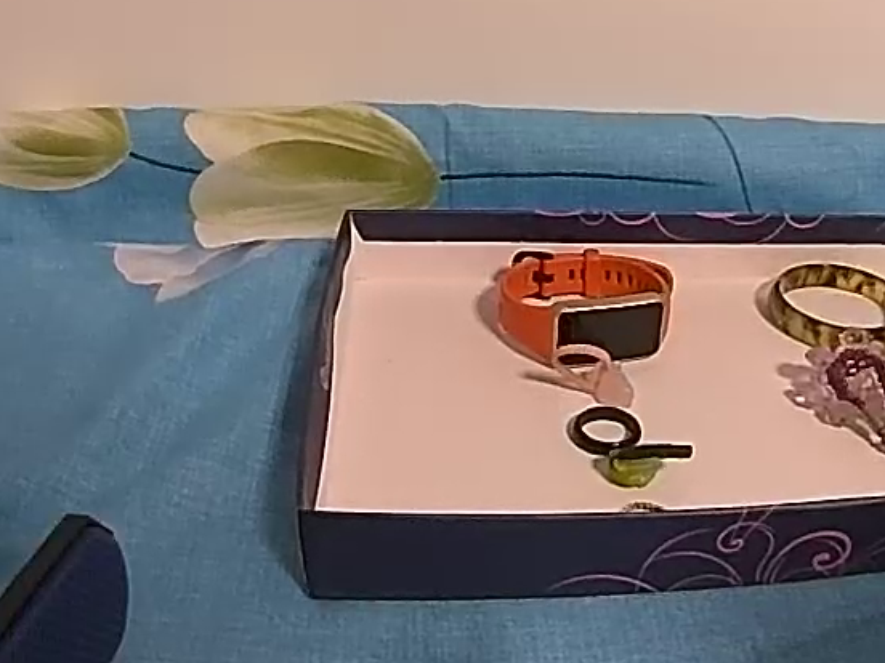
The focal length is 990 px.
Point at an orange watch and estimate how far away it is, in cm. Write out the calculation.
Position in the image: (621, 309)
Edges: (497, 308), (669, 304)
Span in the image = sqrt((669 - 497)^2 + (308 - 304)^2) = 172 px
True span: about 6.2 cm
Depth = focal length * true span / span in the image = 990 * 6.2 / 172 = 35.7 cm
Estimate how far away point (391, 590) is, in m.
0.25
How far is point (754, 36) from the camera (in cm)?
48.0
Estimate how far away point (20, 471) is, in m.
0.28
